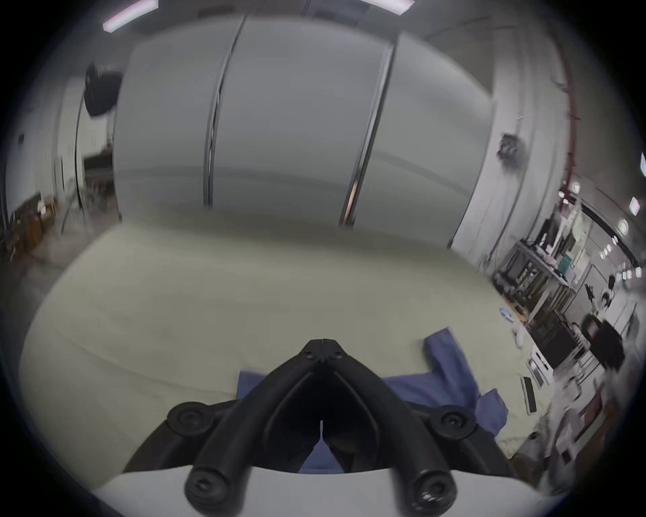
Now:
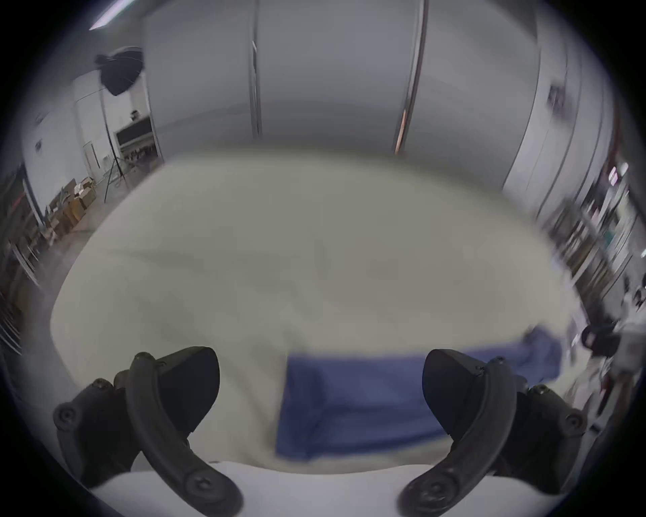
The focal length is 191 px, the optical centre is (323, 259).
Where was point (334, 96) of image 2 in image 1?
[286, 164]
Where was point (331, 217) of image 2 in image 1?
[261, 341]
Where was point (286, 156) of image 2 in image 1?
[226, 245]
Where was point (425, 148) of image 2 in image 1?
[374, 216]
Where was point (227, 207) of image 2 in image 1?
[160, 320]
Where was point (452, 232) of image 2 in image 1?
[392, 335]
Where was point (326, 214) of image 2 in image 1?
[256, 336]
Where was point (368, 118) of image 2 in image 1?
[318, 188]
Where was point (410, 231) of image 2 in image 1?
[345, 347]
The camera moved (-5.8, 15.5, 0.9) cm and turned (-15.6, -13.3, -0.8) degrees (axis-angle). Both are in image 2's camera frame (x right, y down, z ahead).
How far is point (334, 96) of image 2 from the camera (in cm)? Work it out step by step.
Match in image 1: (286, 164)
Lens distortion: too large to triangulate
Estimated depth ~ 96.2 cm
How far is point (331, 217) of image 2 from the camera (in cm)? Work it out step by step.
Match in image 1: (261, 341)
Lens distortion: too large to triangulate
Estimated depth ~ 41.0 cm
